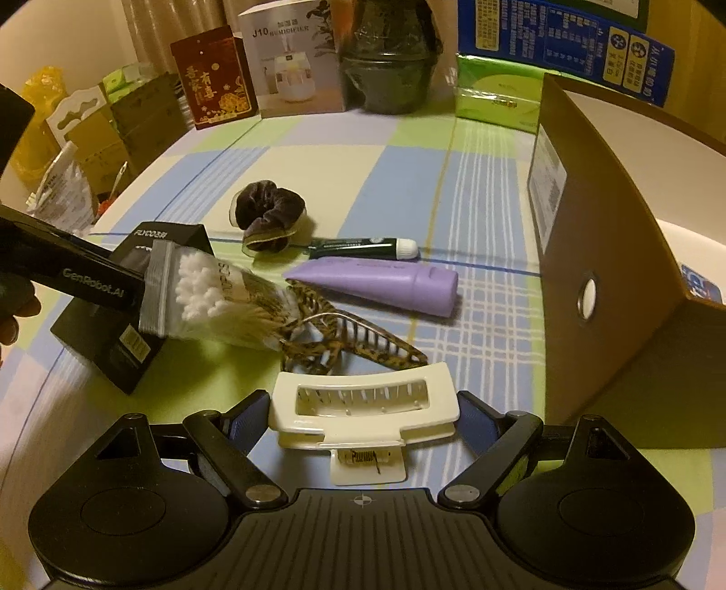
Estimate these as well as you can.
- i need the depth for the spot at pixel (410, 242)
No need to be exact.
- 24 centimeters
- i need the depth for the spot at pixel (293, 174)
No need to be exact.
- 33 centimeters
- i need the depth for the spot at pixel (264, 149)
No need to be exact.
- 38 centimeters
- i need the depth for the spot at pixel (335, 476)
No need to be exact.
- 14 centimeters
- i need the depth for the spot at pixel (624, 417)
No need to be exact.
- 11 centimeters
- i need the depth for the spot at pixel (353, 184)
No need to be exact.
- 30 centimeters
